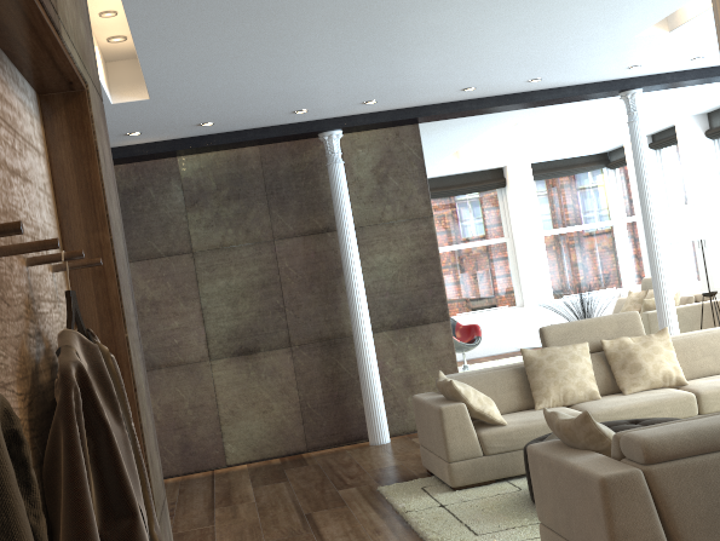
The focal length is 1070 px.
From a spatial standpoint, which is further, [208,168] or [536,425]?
[208,168]

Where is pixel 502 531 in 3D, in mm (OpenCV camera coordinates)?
(777, 1422, 5817)

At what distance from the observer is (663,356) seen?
773cm

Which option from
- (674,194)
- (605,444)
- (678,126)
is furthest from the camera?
(674,194)

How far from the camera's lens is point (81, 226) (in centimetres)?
233

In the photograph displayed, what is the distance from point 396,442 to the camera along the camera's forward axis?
9.76 metres

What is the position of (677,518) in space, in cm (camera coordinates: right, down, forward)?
(124, 97, 418)

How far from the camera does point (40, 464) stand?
5.39ft

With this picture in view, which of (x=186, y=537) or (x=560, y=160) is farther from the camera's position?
(x=560, y=160)

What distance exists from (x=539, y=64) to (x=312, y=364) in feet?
11.3

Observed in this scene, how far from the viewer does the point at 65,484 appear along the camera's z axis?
5.14 feet

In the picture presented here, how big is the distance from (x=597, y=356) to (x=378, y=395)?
2.53m

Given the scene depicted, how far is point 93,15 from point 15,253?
522 cm

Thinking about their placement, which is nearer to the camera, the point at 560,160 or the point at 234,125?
the point at 234,125

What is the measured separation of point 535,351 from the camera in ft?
25.6

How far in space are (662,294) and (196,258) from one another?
4.42 metres

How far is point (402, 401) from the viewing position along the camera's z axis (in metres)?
10.1

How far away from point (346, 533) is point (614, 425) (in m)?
1.78

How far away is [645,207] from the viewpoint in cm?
1025

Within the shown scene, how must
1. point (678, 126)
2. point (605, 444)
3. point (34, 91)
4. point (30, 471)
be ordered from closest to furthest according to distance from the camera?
point (30, 471) → point (34, 91) → point (605, 444) → point (678, 126)

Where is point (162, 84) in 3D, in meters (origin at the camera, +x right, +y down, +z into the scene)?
(-1.31, -1.24, 7.18)

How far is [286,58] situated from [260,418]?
405cm

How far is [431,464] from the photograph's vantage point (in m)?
7.63
